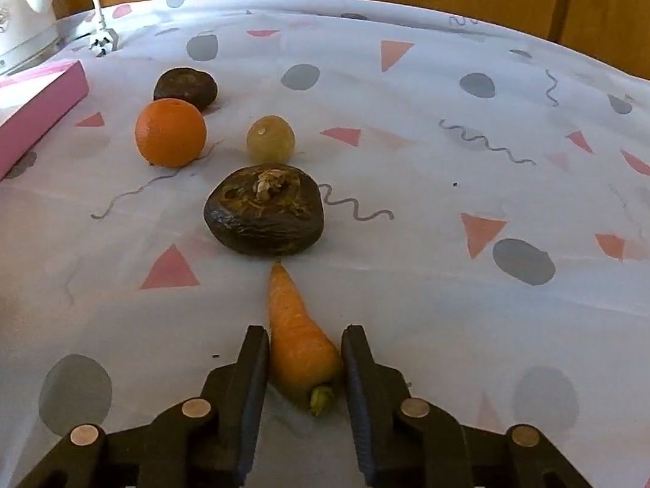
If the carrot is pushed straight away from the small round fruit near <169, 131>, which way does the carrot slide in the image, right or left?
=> right
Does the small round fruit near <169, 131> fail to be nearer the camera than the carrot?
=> yes
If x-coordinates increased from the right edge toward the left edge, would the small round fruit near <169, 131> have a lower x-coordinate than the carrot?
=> no
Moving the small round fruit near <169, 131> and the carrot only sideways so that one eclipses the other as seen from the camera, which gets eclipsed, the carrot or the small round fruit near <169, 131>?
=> the small round fruit
